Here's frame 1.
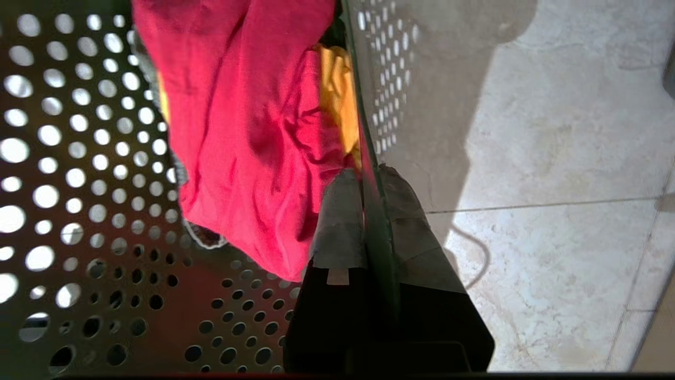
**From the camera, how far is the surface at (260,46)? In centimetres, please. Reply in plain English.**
Approximately 27.3 centimetres.

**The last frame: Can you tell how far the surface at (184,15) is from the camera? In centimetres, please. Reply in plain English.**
The depth is 25.8 centimetres.

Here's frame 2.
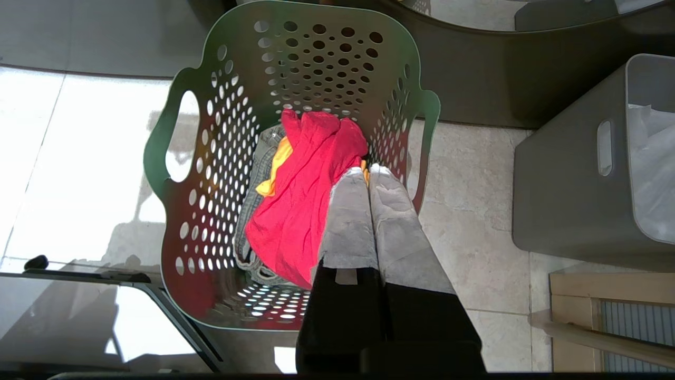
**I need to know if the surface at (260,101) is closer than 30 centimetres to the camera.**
No

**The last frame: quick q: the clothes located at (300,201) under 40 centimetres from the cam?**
No

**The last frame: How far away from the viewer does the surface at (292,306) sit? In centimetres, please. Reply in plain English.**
Depth: 46.1 centimetres.

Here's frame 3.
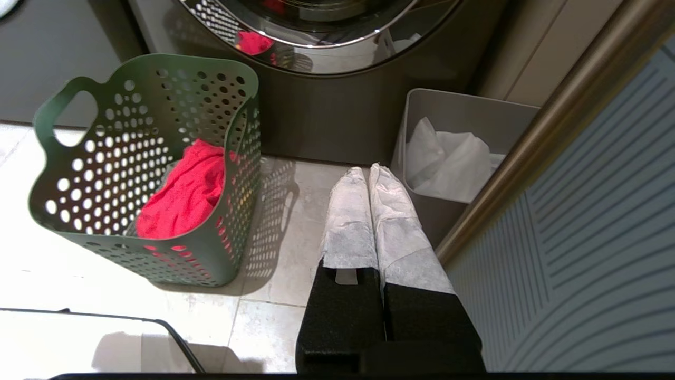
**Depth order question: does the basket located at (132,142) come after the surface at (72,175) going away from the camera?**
Yes

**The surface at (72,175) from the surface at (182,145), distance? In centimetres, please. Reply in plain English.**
Just about 31.2 centimetres.

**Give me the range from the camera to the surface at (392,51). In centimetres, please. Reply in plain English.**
Its depth is about 62.9 centimetres.

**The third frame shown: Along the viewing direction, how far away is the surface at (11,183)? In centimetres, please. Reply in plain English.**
About 82.7 centimetres.

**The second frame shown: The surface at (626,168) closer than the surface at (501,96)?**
Yes

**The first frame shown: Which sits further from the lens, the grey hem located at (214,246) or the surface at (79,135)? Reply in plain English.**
Farther: the grey hem located at (214,246)

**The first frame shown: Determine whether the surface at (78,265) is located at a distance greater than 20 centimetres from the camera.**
Yes

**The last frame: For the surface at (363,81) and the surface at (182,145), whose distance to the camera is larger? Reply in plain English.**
I think the surface at (182,145).

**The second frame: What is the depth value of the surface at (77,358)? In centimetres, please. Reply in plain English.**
Maybe 38.1 centimetres.

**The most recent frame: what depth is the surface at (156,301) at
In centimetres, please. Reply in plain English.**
I'd estimate 70.4 centimetres.

